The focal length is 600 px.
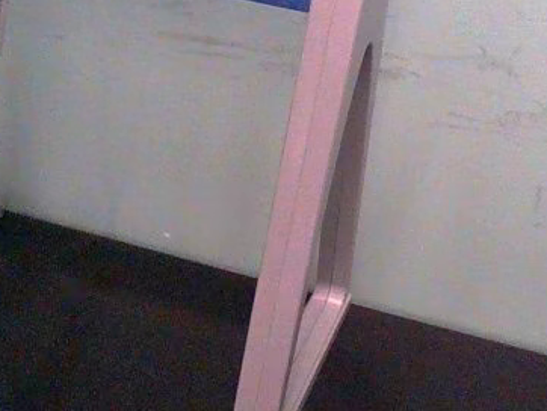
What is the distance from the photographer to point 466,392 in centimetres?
34.7

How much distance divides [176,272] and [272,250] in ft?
0.647

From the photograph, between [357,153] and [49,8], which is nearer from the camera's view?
[357,153]

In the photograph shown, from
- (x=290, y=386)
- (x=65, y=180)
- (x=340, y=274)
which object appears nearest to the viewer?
(x=290, y=386)

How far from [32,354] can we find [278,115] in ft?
0.690

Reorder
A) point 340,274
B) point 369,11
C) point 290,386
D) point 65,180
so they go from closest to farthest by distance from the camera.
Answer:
point 369,11 < point 290,386 < point 340,274 < point 65,180

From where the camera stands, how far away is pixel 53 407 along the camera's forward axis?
318 mm

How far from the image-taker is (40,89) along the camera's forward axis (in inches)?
18.21

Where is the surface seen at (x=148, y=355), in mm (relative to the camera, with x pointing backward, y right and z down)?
(-357, -73, 89)

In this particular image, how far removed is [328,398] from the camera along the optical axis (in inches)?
13.16

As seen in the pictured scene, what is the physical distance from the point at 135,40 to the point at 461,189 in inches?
9.48

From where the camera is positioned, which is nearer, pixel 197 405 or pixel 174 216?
pixel 197 405

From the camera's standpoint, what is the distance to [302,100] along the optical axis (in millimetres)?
250

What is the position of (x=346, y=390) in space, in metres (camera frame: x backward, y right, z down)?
(-0.342, 0.043, 0.109)

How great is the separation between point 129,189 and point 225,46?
13.7cm

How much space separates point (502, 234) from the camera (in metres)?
0.384

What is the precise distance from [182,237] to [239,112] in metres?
0.112

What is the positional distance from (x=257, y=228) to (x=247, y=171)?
4.4cm

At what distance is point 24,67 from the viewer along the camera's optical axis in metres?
0.460

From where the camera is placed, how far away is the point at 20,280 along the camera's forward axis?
417 millimetres

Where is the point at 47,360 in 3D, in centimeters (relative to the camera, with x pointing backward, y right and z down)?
(-34.8, -12.7, 8.8)

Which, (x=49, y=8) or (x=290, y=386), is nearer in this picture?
(x=290, y=386)

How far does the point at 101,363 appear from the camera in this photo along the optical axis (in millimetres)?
349
